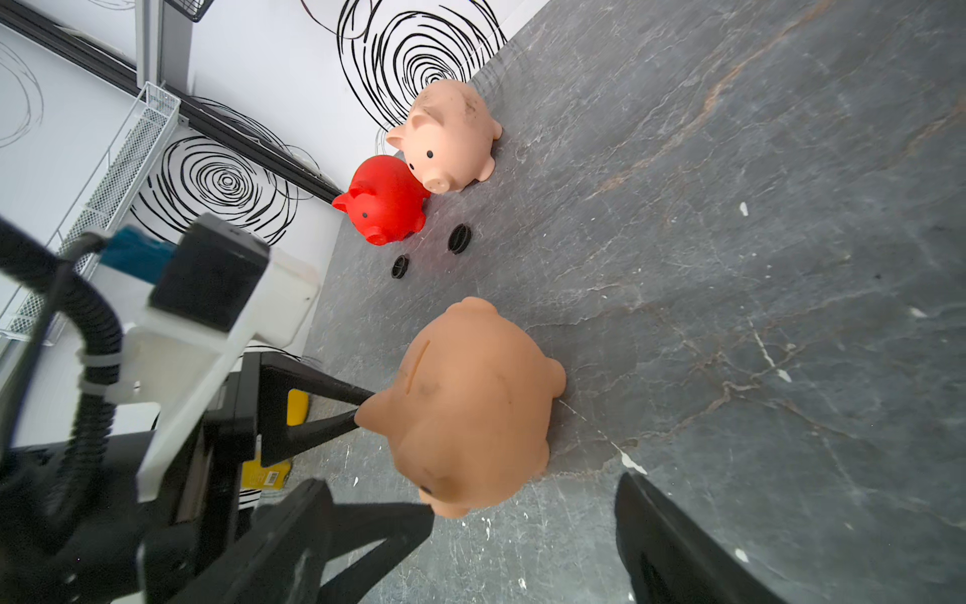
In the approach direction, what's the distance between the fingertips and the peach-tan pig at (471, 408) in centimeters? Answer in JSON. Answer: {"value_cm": 7.4}
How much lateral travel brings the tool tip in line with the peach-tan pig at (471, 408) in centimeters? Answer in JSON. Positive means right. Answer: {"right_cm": -0.7}
